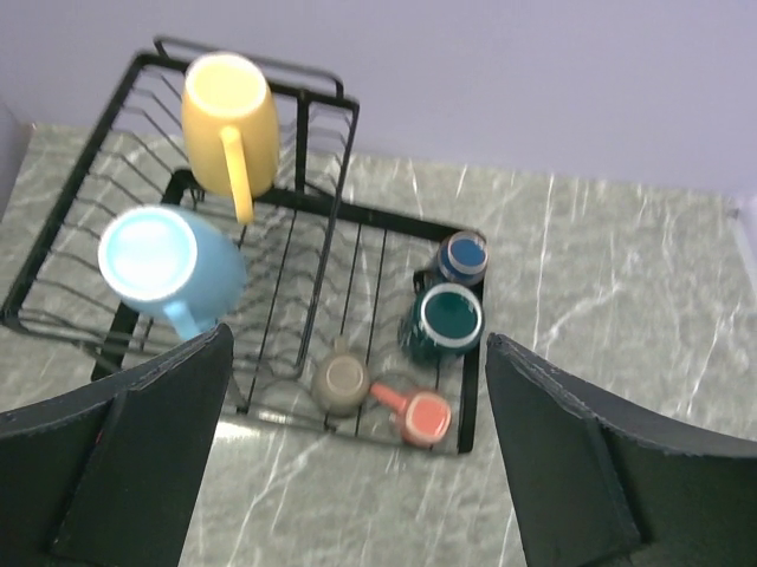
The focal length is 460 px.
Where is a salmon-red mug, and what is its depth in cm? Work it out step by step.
Pixel: (421, 410)
Edges: (405, 440), (412, 391)
Apparent size = √((412 - 405)² + (440 - 391)²) = 49 px
Physical size ≈ 5.2 cm
Distance = focal length × physical size / apparent size = 460 × 5.2 / 49 = 48.8 cm
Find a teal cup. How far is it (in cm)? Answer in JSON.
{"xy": [440, 330], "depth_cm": 50.3}
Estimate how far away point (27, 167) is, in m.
0.612
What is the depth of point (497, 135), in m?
0.680
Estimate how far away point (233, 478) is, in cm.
51.3
